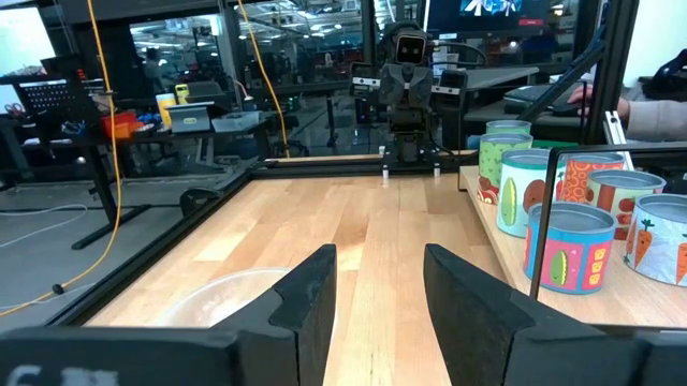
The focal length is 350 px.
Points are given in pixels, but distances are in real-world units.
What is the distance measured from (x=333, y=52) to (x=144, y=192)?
92.52 inches

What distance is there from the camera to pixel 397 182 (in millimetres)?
708

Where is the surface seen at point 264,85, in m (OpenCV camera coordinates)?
(-0.794, -1.074, 3.355)

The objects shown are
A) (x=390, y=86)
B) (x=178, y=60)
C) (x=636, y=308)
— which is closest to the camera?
(x=636, y=308)

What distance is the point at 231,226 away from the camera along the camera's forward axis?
1.896 ft

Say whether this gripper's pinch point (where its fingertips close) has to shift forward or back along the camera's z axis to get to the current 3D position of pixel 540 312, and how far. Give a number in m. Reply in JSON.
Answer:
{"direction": "back", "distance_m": 0.046}

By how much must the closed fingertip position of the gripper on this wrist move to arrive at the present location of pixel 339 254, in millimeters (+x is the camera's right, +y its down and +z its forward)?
(-19, 60, 360)

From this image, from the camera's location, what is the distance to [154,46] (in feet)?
11.218

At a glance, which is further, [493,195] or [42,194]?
[42,194]

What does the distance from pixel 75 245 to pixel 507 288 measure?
303.6 centimetres

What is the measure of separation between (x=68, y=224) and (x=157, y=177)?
1001 millimetres

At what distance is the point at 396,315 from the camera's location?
1.141 feet

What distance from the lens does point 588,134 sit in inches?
26.45

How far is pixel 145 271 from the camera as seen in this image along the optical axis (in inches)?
18.12

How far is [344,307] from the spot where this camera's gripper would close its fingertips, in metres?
0.276

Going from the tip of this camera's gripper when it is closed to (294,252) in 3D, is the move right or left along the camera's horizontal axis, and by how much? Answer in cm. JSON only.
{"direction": "left", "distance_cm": 8.2}

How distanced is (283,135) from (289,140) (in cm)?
109.8

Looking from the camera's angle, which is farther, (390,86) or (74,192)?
(74,192)

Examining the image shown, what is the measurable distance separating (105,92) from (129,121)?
201 millimetres

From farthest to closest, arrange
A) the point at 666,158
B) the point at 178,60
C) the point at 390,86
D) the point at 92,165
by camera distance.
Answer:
the point at 178,60, the point at 92,165, the point at 666,158, the point at 390,86

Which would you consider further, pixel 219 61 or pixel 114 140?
pixel 219 61

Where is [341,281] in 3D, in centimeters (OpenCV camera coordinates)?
(-0.6, 10.1, 41.1)

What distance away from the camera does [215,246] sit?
1.696 feet

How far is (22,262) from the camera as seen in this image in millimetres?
2270

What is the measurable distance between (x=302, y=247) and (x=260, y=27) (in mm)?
3528

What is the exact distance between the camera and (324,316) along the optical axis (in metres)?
0.082

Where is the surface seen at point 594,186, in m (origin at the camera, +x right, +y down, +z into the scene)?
(0.262, -0.011, 0.365)
